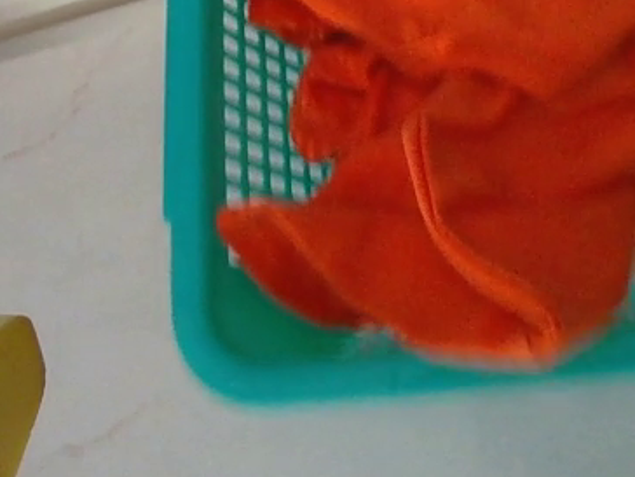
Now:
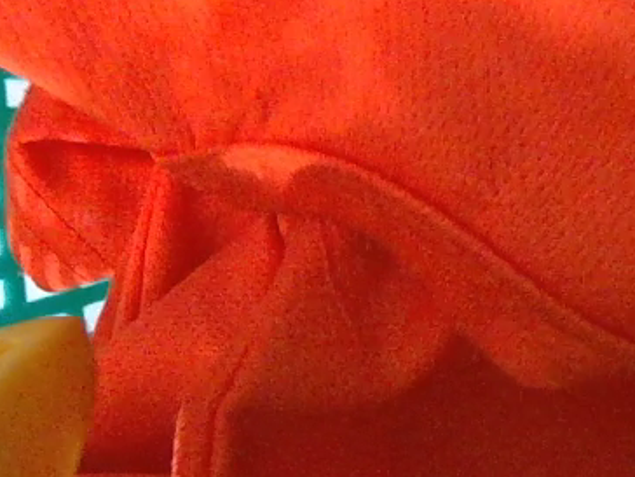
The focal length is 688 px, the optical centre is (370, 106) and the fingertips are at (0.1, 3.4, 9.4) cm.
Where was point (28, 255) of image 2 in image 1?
[301, 142]
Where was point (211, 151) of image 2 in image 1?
[413, 44]
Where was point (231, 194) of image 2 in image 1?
[418, 63]
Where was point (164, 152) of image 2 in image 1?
[392, 51]
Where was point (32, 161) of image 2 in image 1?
[309, 93]
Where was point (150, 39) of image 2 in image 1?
[391, 7]
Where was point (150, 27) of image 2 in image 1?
[391, 3]
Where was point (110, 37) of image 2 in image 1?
[376, 7]
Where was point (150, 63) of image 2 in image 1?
[391, 16]
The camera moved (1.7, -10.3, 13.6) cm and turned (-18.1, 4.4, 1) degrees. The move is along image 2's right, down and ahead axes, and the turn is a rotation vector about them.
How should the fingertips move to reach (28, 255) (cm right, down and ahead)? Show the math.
Match in image 1: (301, 142)
Lens distortion: small
Corrected for the turn = (301, 142) rotated by (18.1, -4.4, -1) degrees = (242, -79)
Disparity in y = -79 − 255 = -334 px
Pixels from centre = -79 − 106 = -185 px
Depth = (focal length × move down − pixels from centre × move ahead) ÷ disparity = (688 × (-10.3) − (-185) × 13.6) ÷ (-334) = (-7086.4 − (-2516)) ÷ (-334) = -4570.4 ÷ (-334) = 13.7 cm
Right of the camera = (x − centre x) × depth ÷ focal length = (28 − 370) × 13.7 ÷ 688 = -6.8 cm
Down from the camera = (y − centre y) × depth ÷ focal length = (255 − 106) × 13.7 ÷ 688 = 3.0 cm
Offset = (right, down, depth) − fingertips = (-6.8, 3.0, 13.7) − (0.1, 3.4, 9.4) = (-6.9, -0.4, 4.3) cm
Is that point where the fingertips would close? no
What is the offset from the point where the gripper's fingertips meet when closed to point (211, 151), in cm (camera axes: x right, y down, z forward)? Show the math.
Match in image 1: (413, 44)
Lens distortion: small
Corrected for the turn = (413, 44) rotated by (18.1, -4.4, -1) degrees = (358, -190)
Disparity in y = -190 − 151 = -341 px
Pixels from centre = -190 − 106 = -296 px
Depth = (focal length × move down − pixels from centre × move ahead) ÷ disparity = (688 × (-10.3) − (-296) × 13.6) ÷ (-341) = (-7086.4 − (-4025.6)) ÷ (-341) = -3060.8 ÷ (-341) = 9.0 cm
Right of the camera = (x − centre x) × depth ÷ focal length = (211 − 370) × 9.0 ÷ 688 = -2.1 cm
Down from the camera = (y − centre y) × depth ÷ focal length = (151 − 106) × 9.0 ÷ 688 = 0.6 cm
Offset = (right, down, depth) − fingertips = (-2.1, 0.6, 9.0) − (0.1, 3.4, 9.4) = (-2.2, -2.8, -0.4) cm
Is that point where the fingertips would close? no
